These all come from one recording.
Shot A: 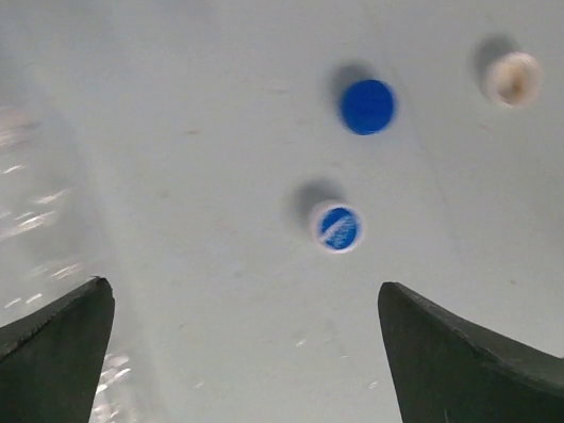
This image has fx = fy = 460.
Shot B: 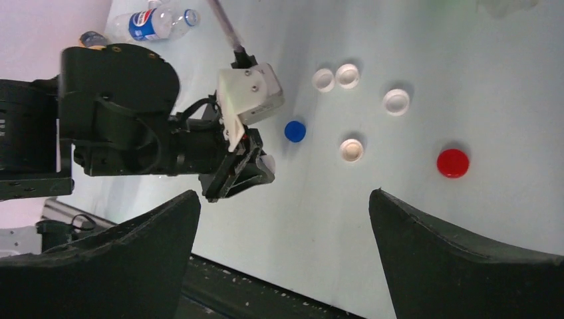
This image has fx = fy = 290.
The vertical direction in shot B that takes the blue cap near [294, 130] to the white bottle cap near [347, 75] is up.
